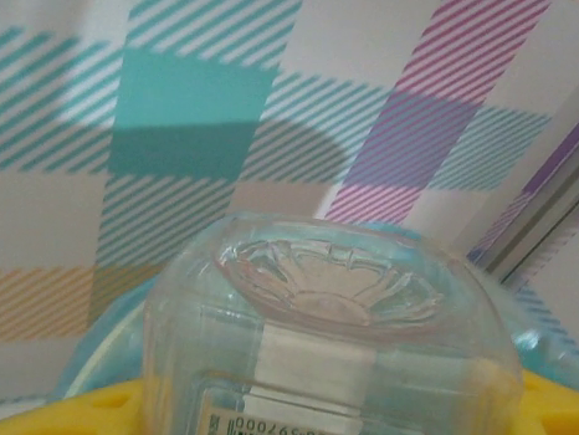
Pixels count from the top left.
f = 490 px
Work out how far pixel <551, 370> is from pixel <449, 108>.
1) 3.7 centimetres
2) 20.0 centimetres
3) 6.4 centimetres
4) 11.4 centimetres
2)

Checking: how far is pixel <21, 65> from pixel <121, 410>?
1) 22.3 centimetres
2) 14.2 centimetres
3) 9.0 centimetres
1)

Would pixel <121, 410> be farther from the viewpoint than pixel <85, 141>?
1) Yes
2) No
2)

